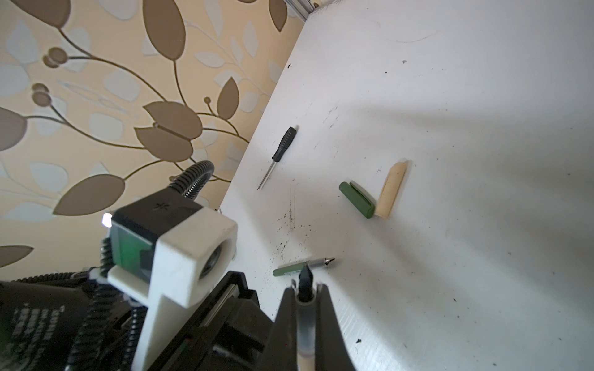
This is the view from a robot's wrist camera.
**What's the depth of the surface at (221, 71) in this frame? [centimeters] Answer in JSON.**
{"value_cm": 57.5}

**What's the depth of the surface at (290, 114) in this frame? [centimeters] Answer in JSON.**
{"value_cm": 46.5}

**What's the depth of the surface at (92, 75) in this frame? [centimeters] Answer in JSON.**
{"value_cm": 45.5}

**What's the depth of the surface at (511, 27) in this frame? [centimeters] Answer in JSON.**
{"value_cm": 19.3}

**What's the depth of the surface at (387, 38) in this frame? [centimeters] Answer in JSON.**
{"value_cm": 31.2}

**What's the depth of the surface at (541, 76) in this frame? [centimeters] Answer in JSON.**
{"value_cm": 16.6}

